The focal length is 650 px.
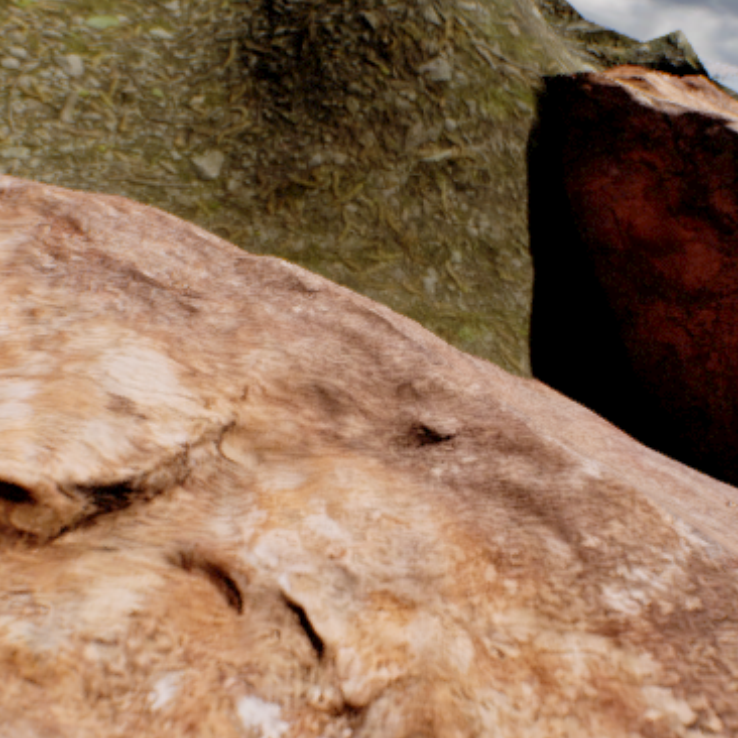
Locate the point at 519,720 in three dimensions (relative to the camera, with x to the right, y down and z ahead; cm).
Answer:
(265, 617, 1073)

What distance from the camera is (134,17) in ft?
103

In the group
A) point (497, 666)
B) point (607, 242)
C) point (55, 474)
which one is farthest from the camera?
point (607, 242)

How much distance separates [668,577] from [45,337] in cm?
1546

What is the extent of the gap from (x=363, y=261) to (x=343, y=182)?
3.72 meters

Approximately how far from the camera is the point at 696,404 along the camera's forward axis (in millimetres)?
23199

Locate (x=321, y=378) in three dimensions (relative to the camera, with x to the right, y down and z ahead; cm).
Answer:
(-120, 29, 1752)

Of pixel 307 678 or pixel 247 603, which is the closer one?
pixel 307 678

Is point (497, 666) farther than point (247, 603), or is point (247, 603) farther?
point (247, 603)

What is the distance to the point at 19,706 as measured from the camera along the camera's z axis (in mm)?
10384

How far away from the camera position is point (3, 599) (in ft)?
38.6

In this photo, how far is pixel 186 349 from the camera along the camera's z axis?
17194 millimetres

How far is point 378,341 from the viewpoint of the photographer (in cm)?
1927

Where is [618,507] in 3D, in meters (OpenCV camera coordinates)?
(5.79, 3.21, 14.31)

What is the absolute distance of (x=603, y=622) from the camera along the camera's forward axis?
12096mm

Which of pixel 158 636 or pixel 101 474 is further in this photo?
pixel 101 474

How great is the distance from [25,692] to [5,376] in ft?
24.1

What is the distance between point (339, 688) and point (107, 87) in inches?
1009

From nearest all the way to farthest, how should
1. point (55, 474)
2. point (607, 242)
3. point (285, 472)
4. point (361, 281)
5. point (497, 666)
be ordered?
point (497, 666)
point (55, 474)
point (285, 472)
point (361, 281)
point (607, 242)

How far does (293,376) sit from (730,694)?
39.9ft

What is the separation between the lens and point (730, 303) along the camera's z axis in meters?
23.1

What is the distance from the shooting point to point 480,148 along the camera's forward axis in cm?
2798

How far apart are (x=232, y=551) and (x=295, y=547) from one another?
4.20 ft
